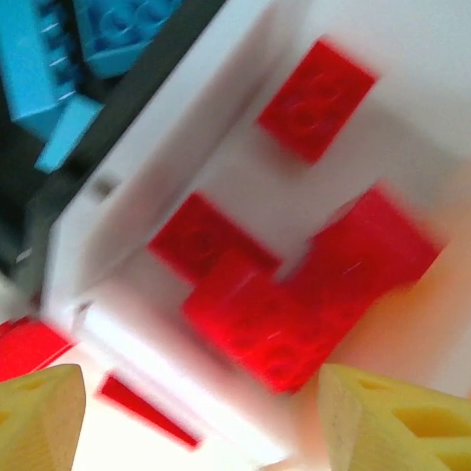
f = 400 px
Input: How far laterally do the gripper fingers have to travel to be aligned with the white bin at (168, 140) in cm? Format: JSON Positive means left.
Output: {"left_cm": 0.9}
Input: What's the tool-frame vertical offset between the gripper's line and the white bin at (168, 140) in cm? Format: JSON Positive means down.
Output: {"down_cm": -4.7}
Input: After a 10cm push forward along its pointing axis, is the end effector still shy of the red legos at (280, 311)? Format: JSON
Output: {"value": false}
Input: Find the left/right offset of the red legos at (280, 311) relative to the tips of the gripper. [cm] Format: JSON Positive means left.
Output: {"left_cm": -2.9}
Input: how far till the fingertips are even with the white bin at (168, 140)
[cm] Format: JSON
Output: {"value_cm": 4.9}
